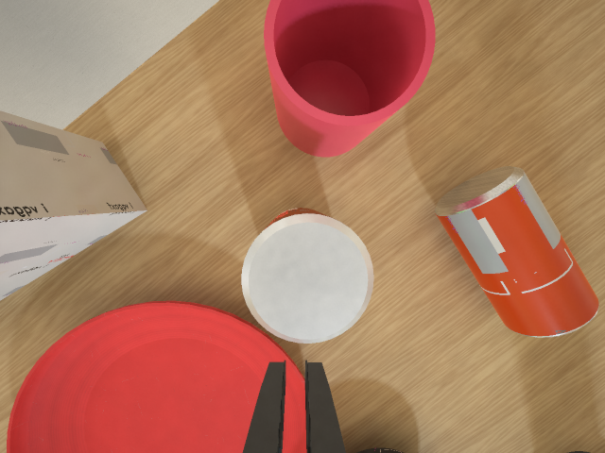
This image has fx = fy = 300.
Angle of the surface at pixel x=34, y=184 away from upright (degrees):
0
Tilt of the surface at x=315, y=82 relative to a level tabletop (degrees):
0
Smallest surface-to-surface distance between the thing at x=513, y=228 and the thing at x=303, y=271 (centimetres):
7.8
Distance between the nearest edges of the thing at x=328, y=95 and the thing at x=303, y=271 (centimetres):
4.5
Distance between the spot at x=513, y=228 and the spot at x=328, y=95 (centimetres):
17.3
